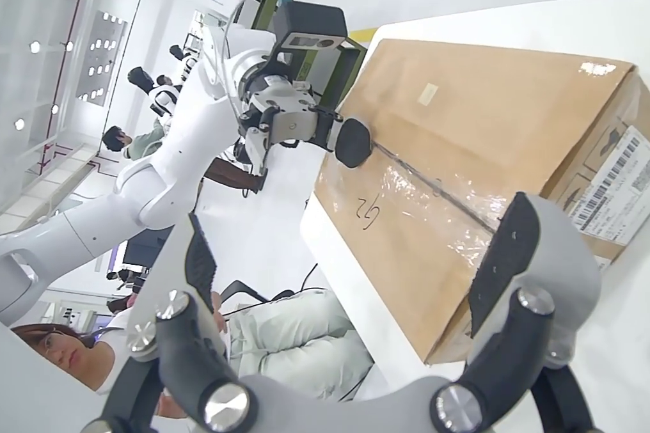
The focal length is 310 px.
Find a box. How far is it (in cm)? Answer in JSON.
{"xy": [471, 126], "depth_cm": 23.8}
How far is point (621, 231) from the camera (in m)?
0.245
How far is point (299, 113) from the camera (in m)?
0.339
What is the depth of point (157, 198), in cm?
49.3
